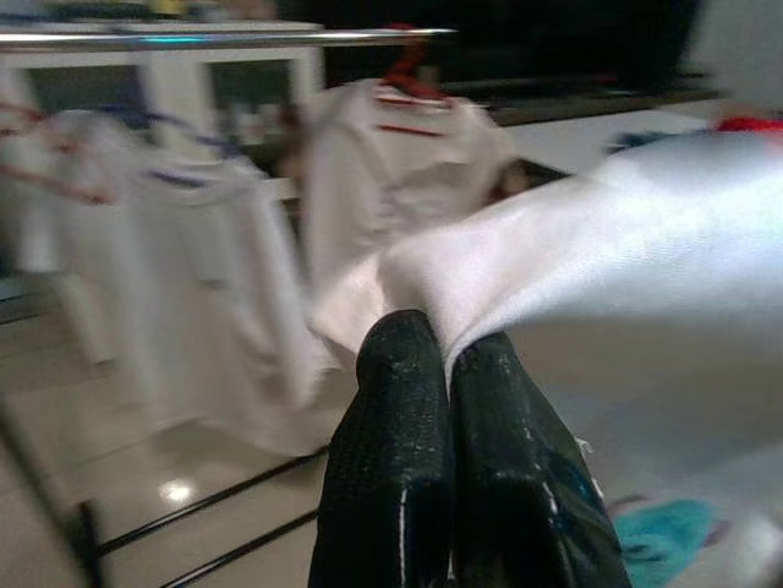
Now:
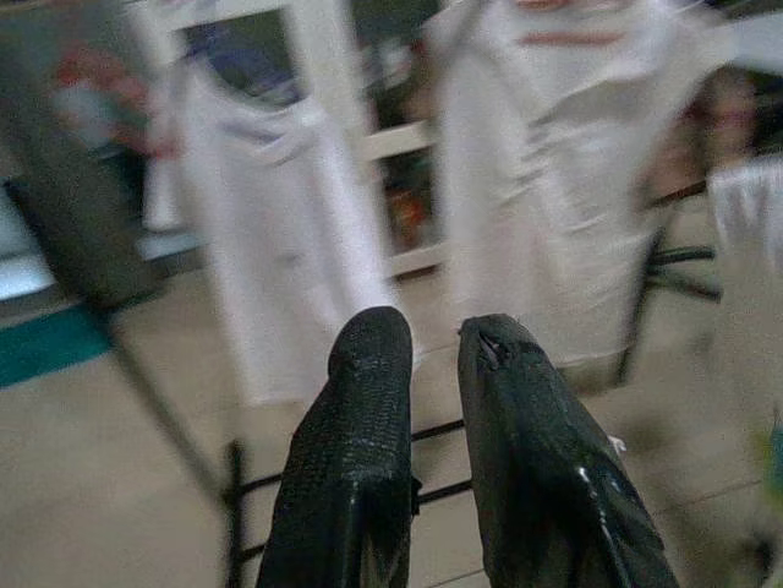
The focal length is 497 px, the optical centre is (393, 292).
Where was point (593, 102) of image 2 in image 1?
[432, 175]
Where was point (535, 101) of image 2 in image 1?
[387, 173]
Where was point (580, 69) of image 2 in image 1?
[422, 152]
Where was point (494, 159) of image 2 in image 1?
[358, 213]
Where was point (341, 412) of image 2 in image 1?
on the gripper
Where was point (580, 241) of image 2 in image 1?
hidden
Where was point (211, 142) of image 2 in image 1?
[128, 187]
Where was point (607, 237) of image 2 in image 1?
hidden
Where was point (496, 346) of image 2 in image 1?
on the gripper
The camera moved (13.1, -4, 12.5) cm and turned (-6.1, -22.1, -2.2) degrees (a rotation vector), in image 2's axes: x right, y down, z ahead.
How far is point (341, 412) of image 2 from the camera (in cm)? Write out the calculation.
Match in image 1: it moves with the camera, so can't triangulate
Depth by eye ~ 6.5 cm
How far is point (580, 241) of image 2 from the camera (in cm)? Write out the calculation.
Match in image 1: hidden, so can't triangulate
Depth by eye ~ 69.1 cm
